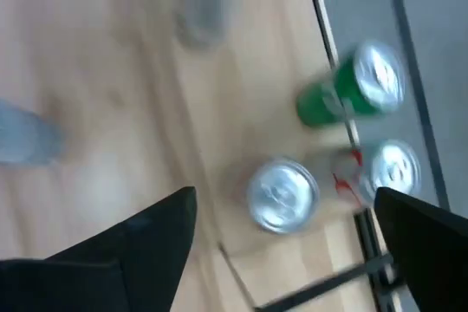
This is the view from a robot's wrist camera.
Q: Any idea how wide the silver-topped can at (282, 189) is? In inches, please.
A: 2.2in.
Q: For this image, determine the depth of the silver-topped can at (282, 189). In inches, please.
A: 8.5in.
